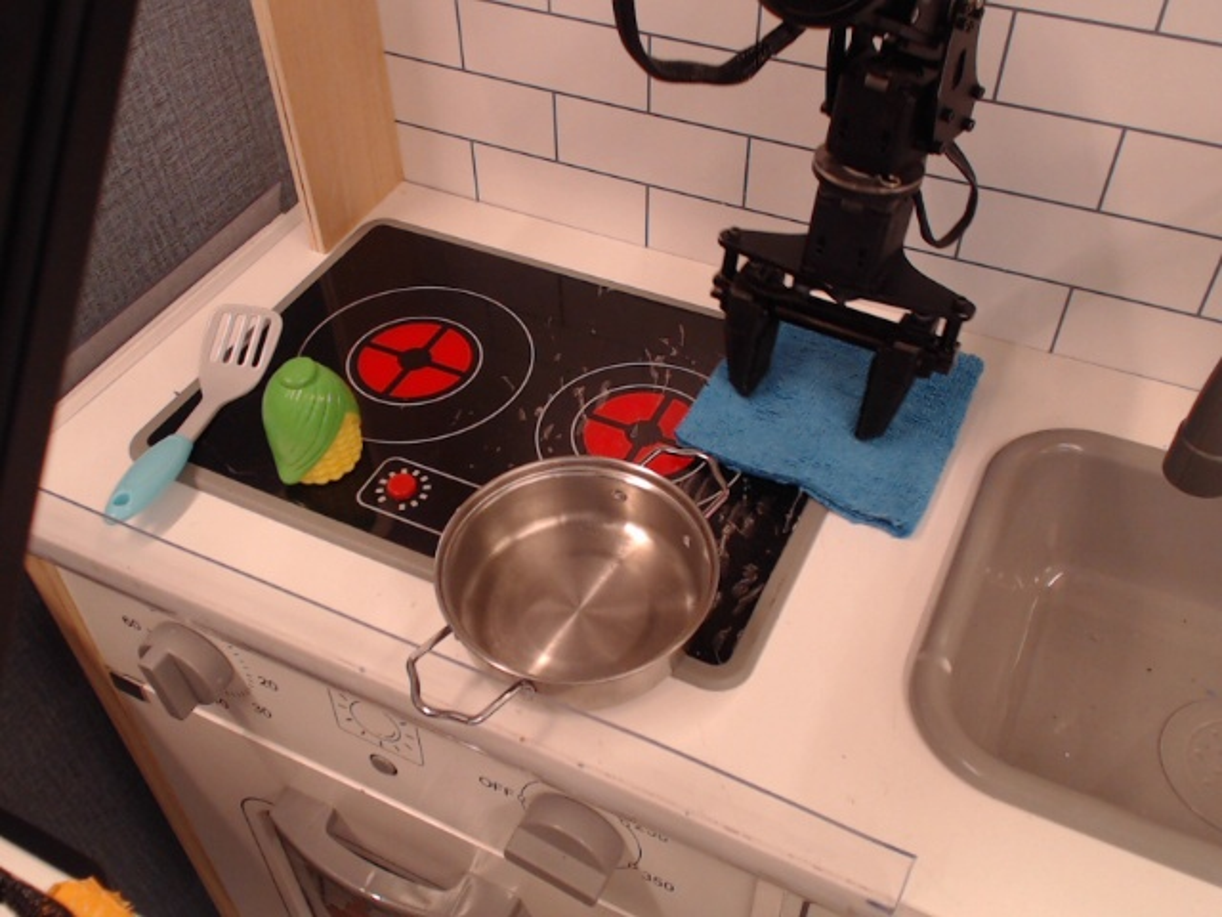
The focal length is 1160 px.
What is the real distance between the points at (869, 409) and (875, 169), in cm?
9.6
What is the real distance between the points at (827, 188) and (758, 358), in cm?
8.5
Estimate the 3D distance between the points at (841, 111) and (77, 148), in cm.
31.0
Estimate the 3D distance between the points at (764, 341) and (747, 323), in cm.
2.0
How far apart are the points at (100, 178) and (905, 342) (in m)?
0.333
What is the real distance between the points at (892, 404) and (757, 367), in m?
0.063
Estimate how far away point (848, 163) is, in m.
0.418
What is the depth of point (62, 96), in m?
0.152
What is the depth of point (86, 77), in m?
0.153
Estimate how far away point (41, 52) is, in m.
0.147
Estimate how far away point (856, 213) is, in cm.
42.6
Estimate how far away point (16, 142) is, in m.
0.149
